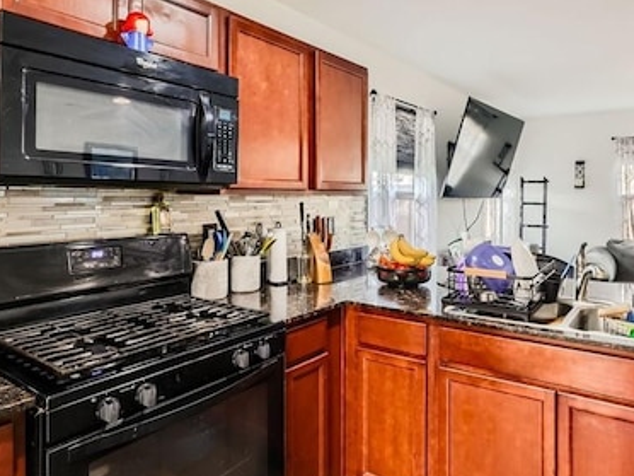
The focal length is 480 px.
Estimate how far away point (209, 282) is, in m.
1.983
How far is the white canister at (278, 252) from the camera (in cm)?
226.8
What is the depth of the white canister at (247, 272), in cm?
211.9
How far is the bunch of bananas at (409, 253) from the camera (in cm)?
241.6
